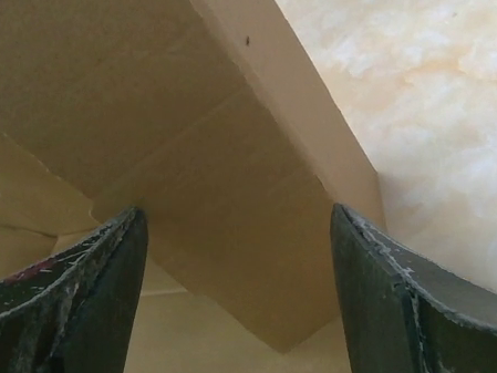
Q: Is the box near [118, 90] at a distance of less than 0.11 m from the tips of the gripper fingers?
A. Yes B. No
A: A. Yes
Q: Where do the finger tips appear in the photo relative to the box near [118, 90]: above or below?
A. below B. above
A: A. below
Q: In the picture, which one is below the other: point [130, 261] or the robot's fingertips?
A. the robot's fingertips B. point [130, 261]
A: B. point [130, 261]
